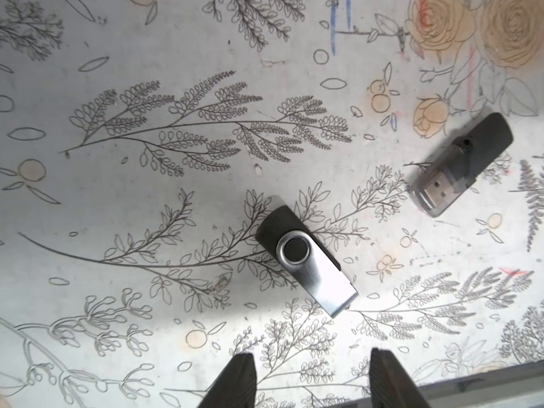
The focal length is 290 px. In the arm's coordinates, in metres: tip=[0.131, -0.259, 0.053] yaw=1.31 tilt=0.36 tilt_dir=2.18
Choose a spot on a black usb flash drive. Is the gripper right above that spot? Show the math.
Black usb flash drive: at (303, 261)
Where the gripper would land: (284, 293)
Error right in the image ≈ 0.009 m
Error up in the image ≈ 0.017 m
Image right, in the arm's axes = (cos(yaw), sin(yaw)) = (cos(1.31), sin(1.31)) = (0.258, 0.966)
Image up, in the arm's axes = (-sin(yaw), cos(yaw)) = (-0.966, 0.258)
Move = error right * image right + error up * image up = 0.009 * (0.258, 0.966) + 0.017 * (-0.966, 0.258) = (-0.014, 0.013) m
Goal = tip + move = (0.131, -0.259) + (-0.014, 0.013) = (0.117, -0.246) m
Distance to move = sqrt((-0.014)^2 + 0.013^2) = 0.019 m
Lined up (within 0.02 m)? 0.019 < 0.02, so yes
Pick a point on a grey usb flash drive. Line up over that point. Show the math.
Grey usb flash drive: at (462, 163)
Where the gripper would land: (284, 293)
Error right in the image ≈ 0.084 m
Error up in the image ≈ 0.055 m
Image right, in the arm's axes = (cos(yaw), sin(yaw)) = (cos(1.31), sin(1.31)) = (0.258, 0.966)
Image up, in the arm's axes = (-sin(yaw), cos(yaw)) = (-0.966, 0.258)
Move = error right * image right + error up * image up = 0.084 * (0.258, 0.966) + 0.055 * (-0.966, 0.258) = (-0.031, 0.095) m
Goal = tip + move = (0.131, -0.259) + (-0.031, 0.095) = (0.100, -0.164) m
Distance to move = sqrt((-0.031)^2 + 0.095^2) = 0.100 m
Already lined up (within 0.02 m)? 0.100 >= 0.02, so no
